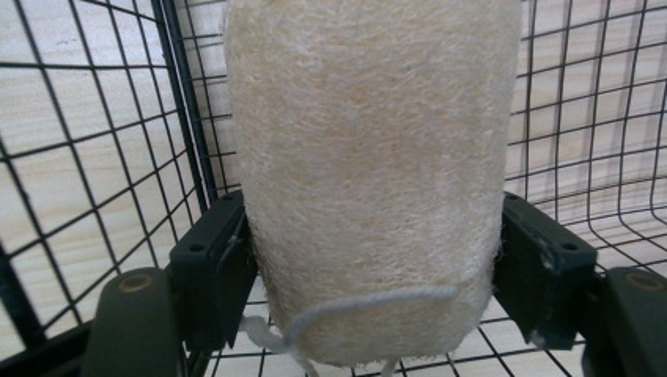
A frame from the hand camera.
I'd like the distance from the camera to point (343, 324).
approximately 0.064 meters

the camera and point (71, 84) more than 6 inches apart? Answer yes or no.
no

